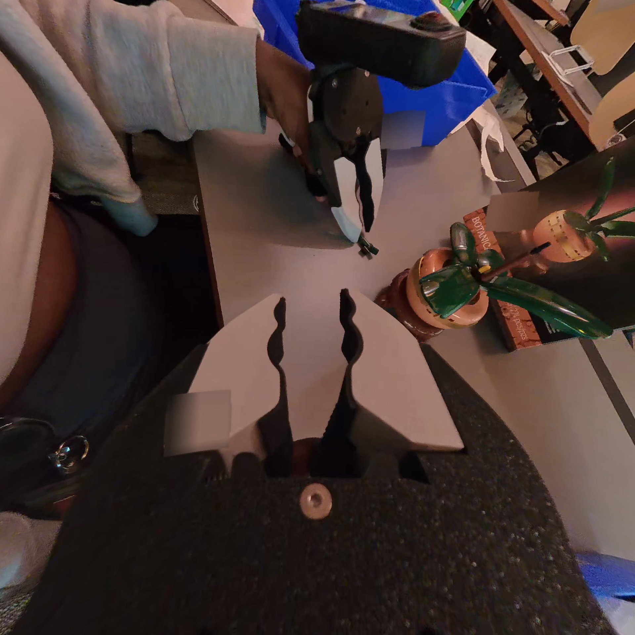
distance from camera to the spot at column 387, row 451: 6.5 centimeters
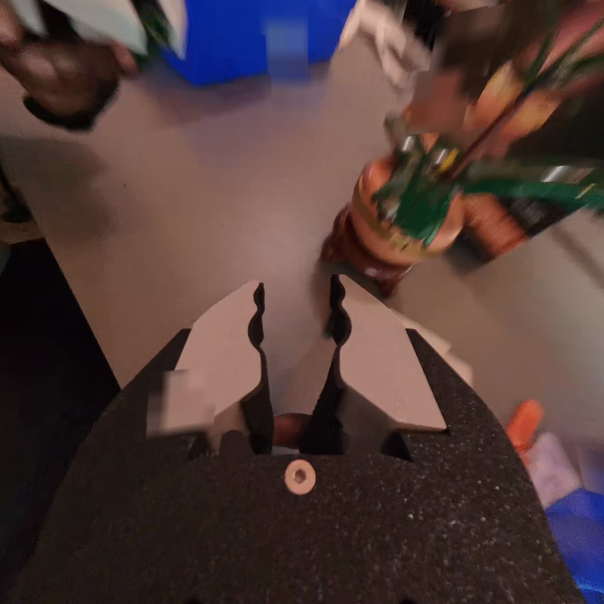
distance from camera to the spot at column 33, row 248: 25.3 centimeters
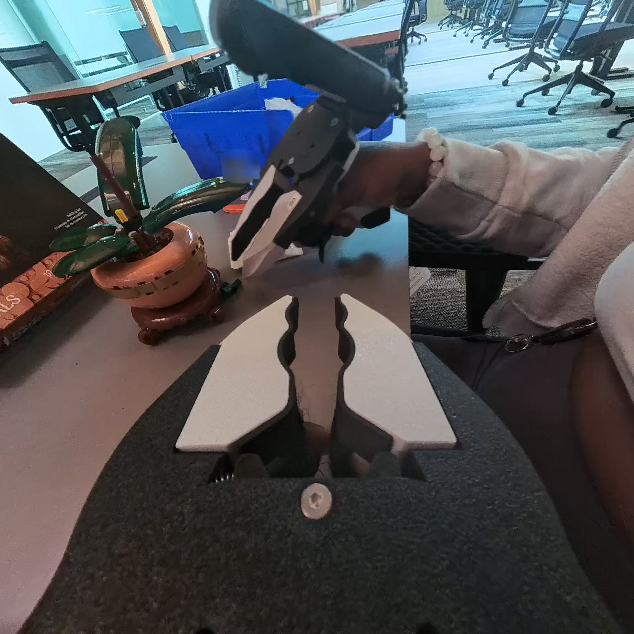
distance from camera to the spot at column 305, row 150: 19.8 centimeters
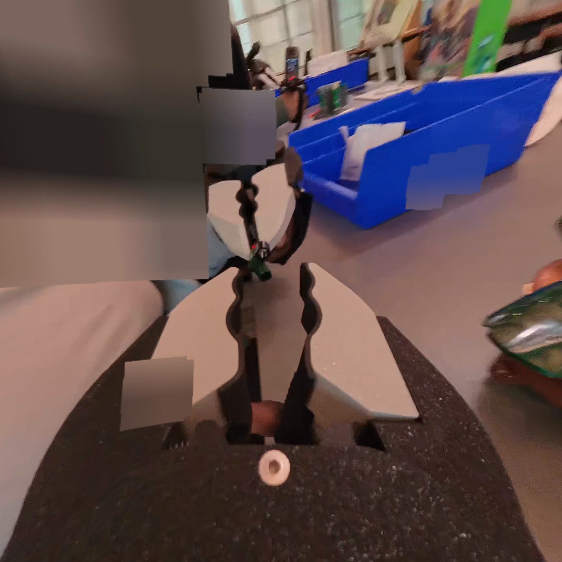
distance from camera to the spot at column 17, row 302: 16.1 centimeters
